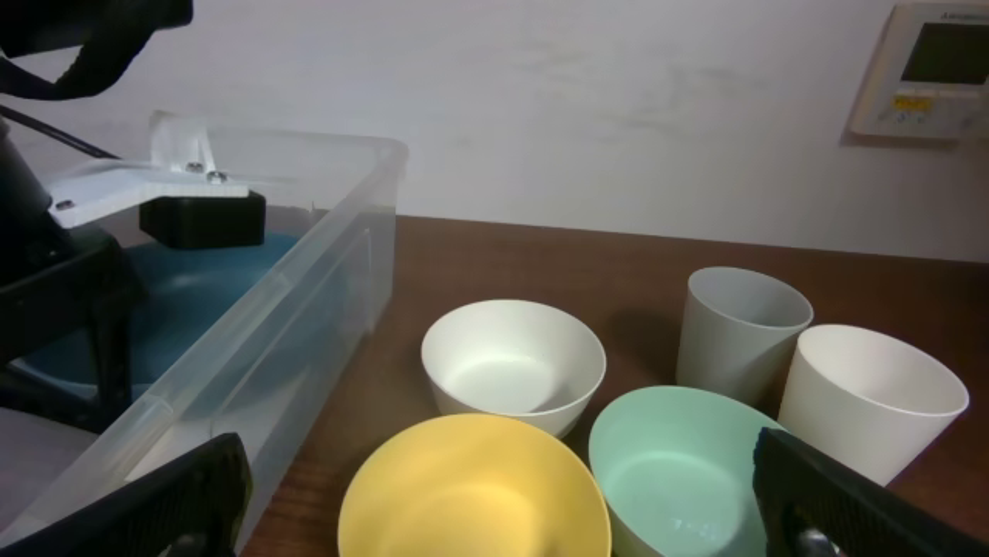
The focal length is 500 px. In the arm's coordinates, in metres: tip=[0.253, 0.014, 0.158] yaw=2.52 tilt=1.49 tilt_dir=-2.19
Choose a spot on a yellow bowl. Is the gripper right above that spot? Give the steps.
Yellow bowl: at (472, 488)
Spot straight below the gripper: below the image
Offset right in the image ≈ -0.002 m
Offset up in the image ≈ 0.121 m
Image right, in the arm's axes = (cos(yaw), sin(yaw)) = (cos(2.52), sin(2.52)) = (-0.813, 0.582)
Image up, in the arm's axes = (-sin(yaw), cos(yaw)) = (-0.582, -0.813)
Move = offset right × image right + offset up × image up = -0.002 × (-0.813, 0.582) + 0.121 × (-0.582, -0.813) = (-0.069, -0.100) m
New position = tip + move = (0.253, 0.014) + (-0.069, -0.100) = (0.184, -0.086) m
Distance to move = √((-0.069)² + (-0.100)²) = 0.121 m
Lined up (within 0.02 m)? 0.121 ≥ 0.02, so no
